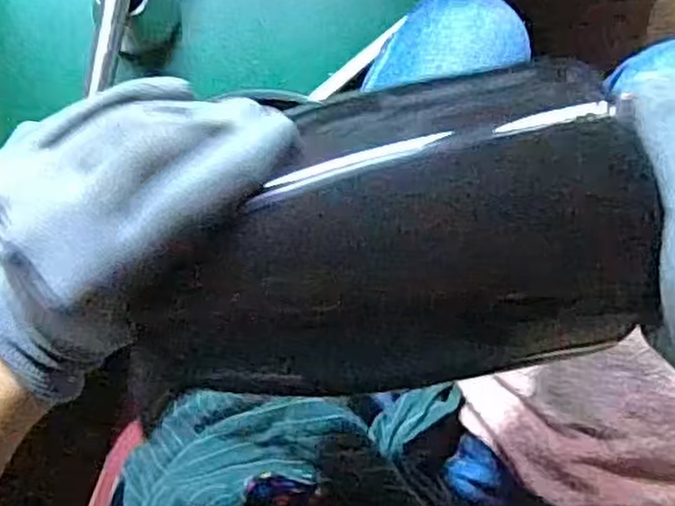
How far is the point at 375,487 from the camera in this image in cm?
46.3

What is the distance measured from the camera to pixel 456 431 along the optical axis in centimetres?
56.3

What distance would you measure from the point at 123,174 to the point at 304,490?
0.28 metres

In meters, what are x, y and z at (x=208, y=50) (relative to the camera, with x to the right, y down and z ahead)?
(-0.097, -0.151, 0.527)

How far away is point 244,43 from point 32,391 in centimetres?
31.9

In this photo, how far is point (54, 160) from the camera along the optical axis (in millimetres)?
249

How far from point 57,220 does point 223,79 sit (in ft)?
1.03

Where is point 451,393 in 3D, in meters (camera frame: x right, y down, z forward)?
(0.080, 0.101, 0.554)

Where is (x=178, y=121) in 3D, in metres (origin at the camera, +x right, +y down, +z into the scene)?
(-0.057, -0.047, 0.252)

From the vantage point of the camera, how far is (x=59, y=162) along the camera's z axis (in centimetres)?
24.8

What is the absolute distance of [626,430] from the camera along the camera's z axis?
46.3cm

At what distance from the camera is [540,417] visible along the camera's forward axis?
49.9cm

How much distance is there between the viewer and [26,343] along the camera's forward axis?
11.65 inches

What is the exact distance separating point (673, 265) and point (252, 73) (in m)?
0.35

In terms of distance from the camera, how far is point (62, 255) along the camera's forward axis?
0.769 ft

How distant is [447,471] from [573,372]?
0.12 m

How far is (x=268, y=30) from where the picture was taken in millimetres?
537
